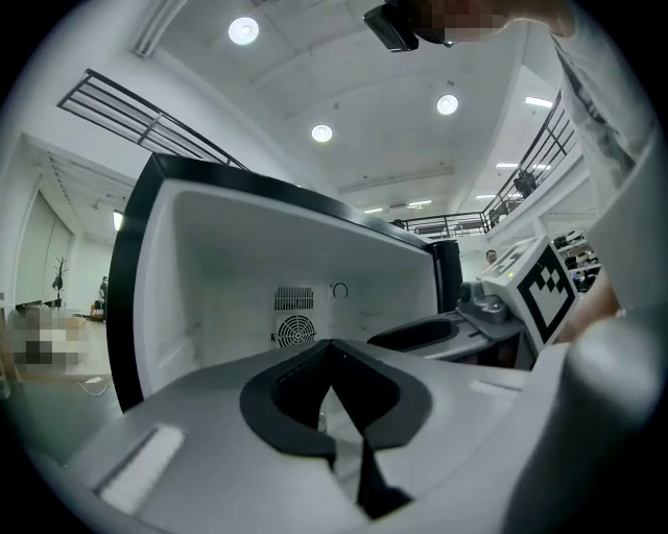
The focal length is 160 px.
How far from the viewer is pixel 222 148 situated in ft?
7.81

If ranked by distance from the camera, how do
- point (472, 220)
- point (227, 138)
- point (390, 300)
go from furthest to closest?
point (472, 220), point (227, 138), point (390, 300)

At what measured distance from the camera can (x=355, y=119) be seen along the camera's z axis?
3.71 meters

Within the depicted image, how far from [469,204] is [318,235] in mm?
9713

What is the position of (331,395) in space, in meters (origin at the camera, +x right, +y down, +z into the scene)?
(0.007, 0.328, 0.320)

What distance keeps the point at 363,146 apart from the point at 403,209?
4493 millimetres

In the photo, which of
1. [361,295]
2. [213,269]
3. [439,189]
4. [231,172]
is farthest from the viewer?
[439,189]

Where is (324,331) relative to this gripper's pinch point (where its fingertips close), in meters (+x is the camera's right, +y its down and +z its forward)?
(-0.019, 0.107, 0.242)

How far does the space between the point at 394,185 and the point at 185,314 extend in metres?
8.00

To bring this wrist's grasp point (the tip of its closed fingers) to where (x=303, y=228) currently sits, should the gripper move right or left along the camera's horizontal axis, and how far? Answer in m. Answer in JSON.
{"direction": "left", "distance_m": 0.032}

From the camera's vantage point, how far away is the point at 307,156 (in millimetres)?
4976

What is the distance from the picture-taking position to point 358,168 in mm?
5690

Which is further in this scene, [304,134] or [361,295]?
[304,134]

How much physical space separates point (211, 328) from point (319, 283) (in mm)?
244

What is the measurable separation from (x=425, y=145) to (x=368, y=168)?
2307mm

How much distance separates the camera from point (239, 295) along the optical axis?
0.27 metres

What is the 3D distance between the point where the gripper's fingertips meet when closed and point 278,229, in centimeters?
10.9

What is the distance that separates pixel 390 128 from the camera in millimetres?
3906

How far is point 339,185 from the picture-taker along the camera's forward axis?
665.8 centimetres

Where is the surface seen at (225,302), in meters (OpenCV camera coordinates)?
(-0.185, 0.072, 0.251)

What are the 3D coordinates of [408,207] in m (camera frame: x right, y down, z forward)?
(4.371, -3.077, 7.790)

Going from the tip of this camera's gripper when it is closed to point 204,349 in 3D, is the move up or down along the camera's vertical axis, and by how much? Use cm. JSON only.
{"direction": "down", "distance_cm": 9.2}

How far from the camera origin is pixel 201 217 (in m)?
0.11

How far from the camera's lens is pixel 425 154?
4675 millimetres

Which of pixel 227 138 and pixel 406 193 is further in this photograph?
pixel 406 193

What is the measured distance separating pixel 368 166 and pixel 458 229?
13.961 feet

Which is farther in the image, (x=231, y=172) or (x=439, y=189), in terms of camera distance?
(x=439, y=189)
